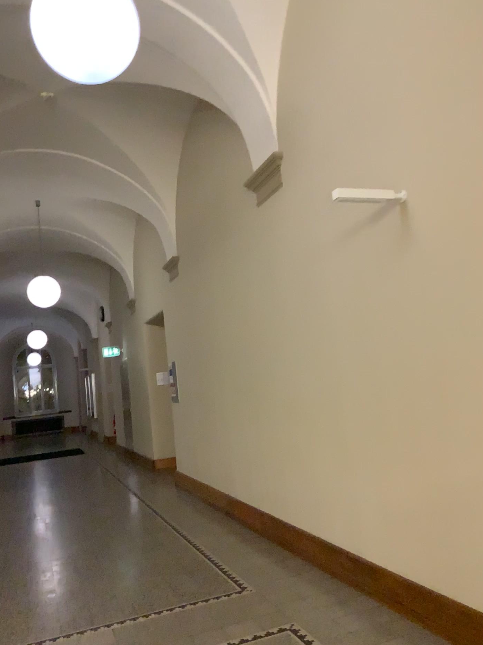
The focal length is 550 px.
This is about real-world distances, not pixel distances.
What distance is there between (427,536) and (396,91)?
2.49m

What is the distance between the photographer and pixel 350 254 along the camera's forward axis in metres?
3.64

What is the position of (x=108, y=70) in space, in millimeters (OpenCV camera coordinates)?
(-601, -1133, 2465)

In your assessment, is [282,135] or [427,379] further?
[282,135]

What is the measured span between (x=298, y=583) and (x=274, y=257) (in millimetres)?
2520

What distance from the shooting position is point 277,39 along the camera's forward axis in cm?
426

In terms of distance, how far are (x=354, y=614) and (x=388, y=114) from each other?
2940 millimetres

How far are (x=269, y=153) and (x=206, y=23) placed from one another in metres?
1.12

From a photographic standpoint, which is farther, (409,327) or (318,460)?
(318,460)

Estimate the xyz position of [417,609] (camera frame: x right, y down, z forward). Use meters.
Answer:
(0.99, 1.61, 3.12)

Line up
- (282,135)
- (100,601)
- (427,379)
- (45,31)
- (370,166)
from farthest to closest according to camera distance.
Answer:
(282,135)
(100,601)
(370,166)
(427,379)
(45,31)

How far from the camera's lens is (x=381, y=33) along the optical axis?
318cm

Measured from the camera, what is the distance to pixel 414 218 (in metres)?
3.02

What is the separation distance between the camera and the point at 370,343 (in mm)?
3482

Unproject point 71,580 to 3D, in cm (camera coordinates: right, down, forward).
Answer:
(-134, 203, 440)

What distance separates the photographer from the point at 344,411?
12.5ft

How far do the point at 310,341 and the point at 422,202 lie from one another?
1.54 m

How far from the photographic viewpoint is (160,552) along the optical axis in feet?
16.0

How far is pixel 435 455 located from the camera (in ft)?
9.81

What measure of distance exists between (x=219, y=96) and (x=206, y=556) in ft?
13.0

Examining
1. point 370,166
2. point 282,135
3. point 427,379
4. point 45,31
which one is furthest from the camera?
point 282,135

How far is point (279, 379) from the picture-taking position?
15.5ft
